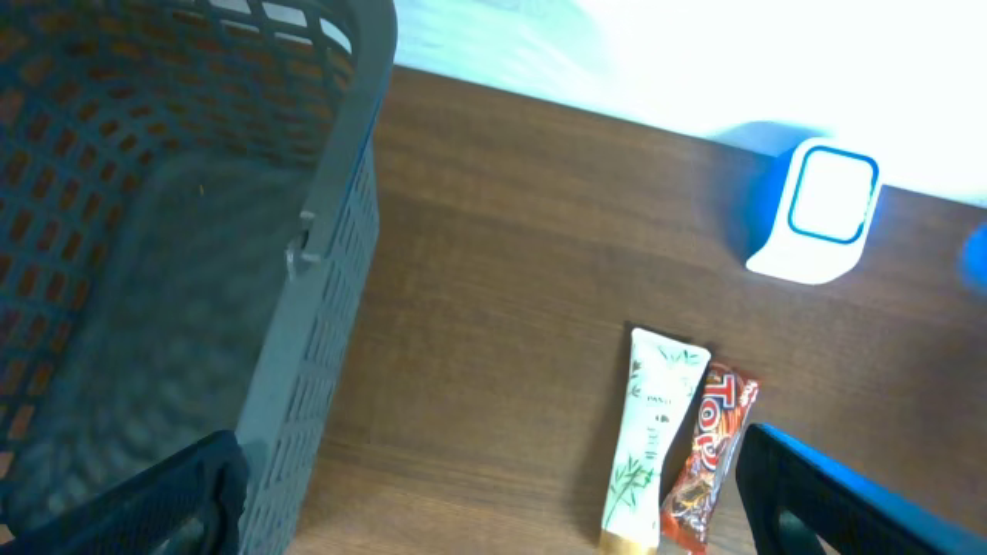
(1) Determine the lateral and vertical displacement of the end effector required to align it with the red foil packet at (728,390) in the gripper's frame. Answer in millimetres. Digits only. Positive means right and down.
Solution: 220, 230
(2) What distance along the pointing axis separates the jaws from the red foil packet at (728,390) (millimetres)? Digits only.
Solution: 308
